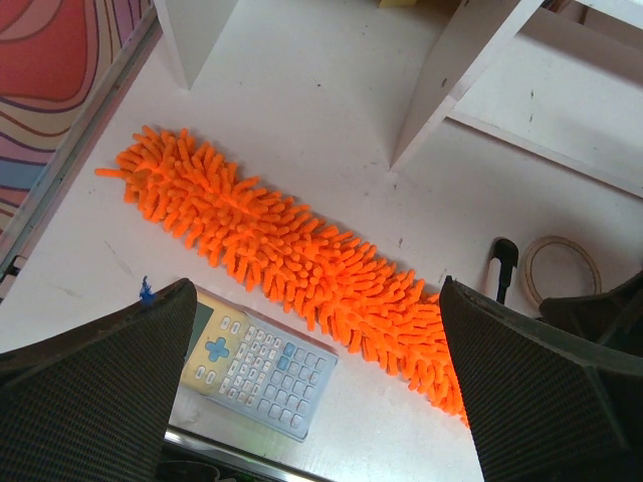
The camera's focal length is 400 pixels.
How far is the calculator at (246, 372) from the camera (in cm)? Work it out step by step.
Physical size ≈ 8.1 cm
Edge pixels: (230, 408), (271, 320)
Size in the image = √((271 - 230)² + (408 - 320)²) = 97 px
Depth = focal length × physical size / size in the image = 400 × 8.1 / 97 = 33.4 cm
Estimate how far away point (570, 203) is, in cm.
46.4
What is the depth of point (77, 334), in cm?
9.1
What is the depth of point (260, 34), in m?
0.456
